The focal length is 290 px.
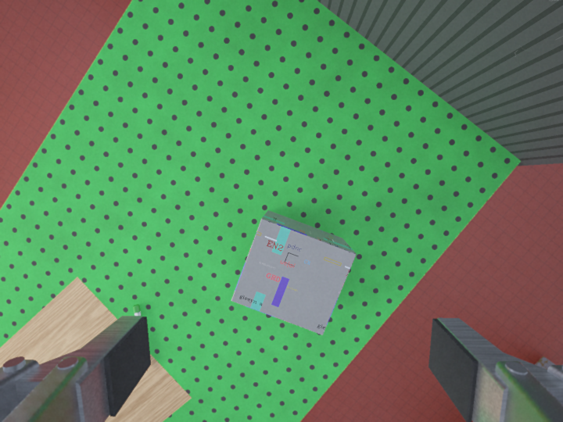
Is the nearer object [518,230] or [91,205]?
[91,205]

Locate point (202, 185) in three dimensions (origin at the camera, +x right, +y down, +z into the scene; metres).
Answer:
(-0.124, -0.040, 0.454)

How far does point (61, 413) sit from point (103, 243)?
1.519 feet

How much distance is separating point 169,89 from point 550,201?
162.7cm

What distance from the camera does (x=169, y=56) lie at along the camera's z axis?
436 millimetres

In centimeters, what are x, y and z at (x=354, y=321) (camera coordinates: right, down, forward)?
(11.8, 17.9, 46.9)

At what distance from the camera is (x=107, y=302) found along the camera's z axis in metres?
0.48

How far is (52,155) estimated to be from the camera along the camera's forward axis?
457 mm

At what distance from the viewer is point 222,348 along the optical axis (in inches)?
18.97

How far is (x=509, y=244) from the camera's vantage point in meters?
1.33

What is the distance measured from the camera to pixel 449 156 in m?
0.44

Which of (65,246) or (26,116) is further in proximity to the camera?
(26,116)

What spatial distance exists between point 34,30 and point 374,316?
1.80 m

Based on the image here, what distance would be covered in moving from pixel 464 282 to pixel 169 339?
1362 millimetres

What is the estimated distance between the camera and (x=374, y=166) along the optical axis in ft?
1.45

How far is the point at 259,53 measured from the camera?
1.413ft

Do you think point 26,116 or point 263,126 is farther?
point 26,116
